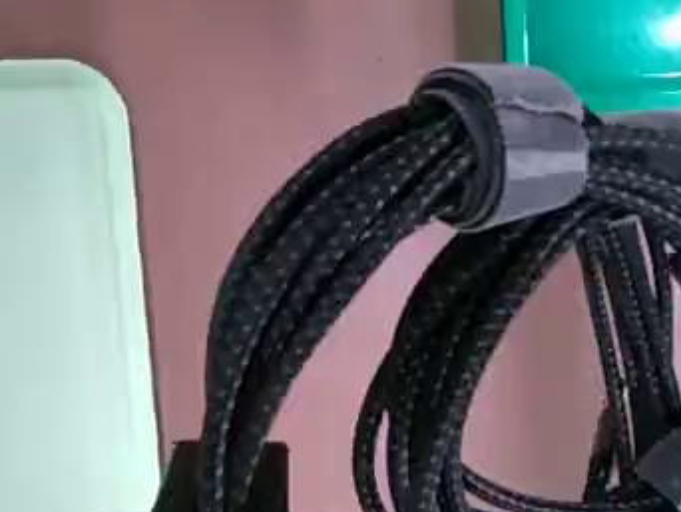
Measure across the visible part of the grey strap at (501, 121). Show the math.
Real size ≈ 2.7 cm
Edge pixels: (487, 64), (525, 217)
Apparent size = √((525 - 487)² + (217 - 64)²) = 158 px
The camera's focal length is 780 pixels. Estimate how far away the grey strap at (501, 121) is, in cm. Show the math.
Depth = focal length · real size / apparent size = 780 · 2.7 / 158 = 13.3 cm
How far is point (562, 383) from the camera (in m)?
0.538
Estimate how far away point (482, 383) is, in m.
0.512
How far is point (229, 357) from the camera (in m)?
0.128
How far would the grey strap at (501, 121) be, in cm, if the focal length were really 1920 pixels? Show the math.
Depth = focal length · real size / apparent size = 1920 · 2.7 / 158 = 32.8 cm
